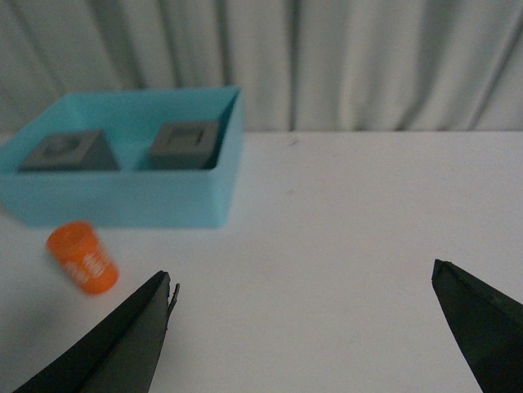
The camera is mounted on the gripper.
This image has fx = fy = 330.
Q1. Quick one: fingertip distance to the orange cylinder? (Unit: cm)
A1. Approximately 30.9 centimeters.

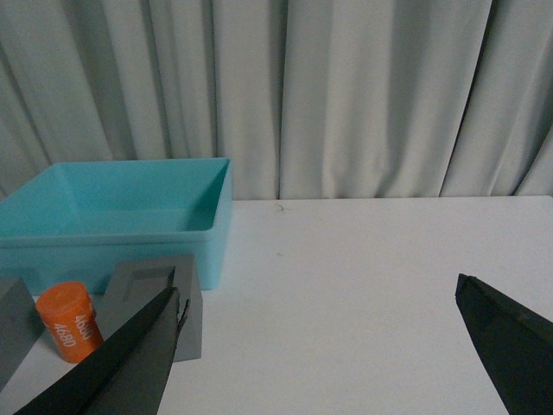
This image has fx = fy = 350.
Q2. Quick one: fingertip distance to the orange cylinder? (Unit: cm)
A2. Approximately 34.1 centimeters.

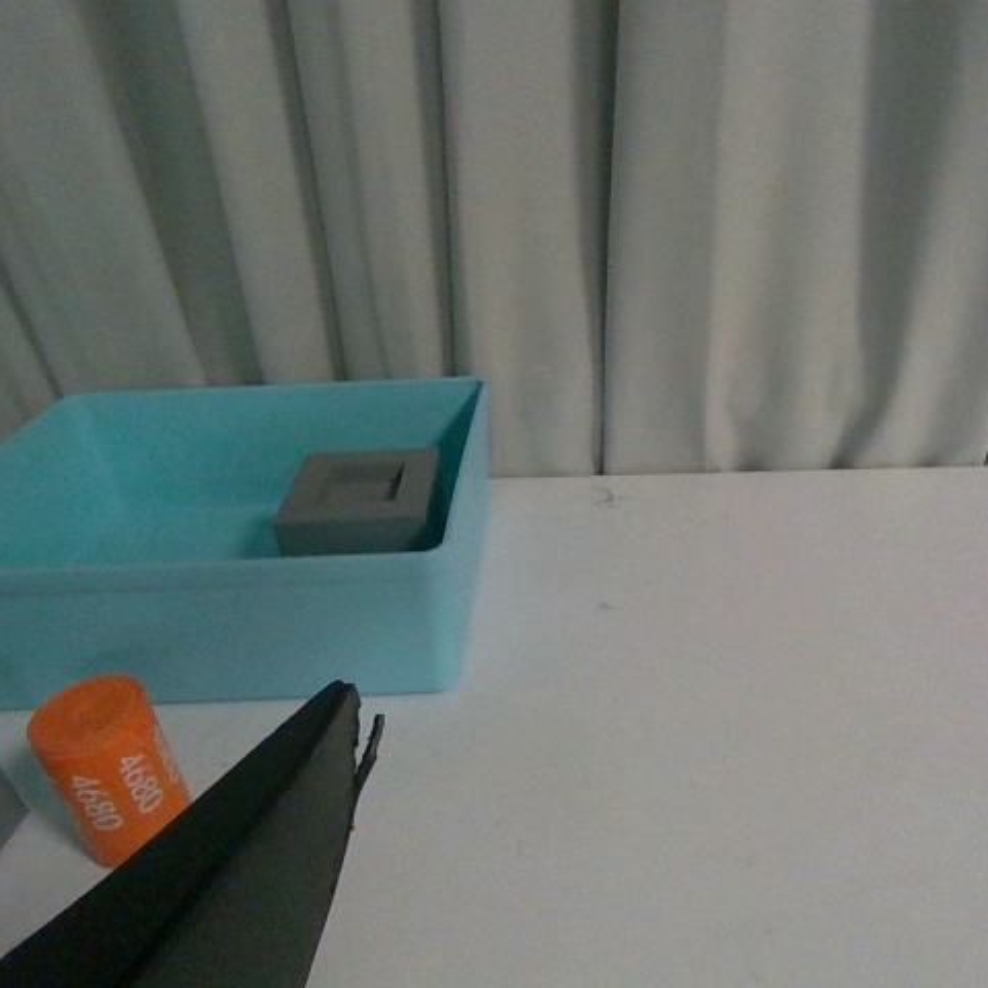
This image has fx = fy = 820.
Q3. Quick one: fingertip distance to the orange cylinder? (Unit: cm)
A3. Approximately 34.2 centimeters.

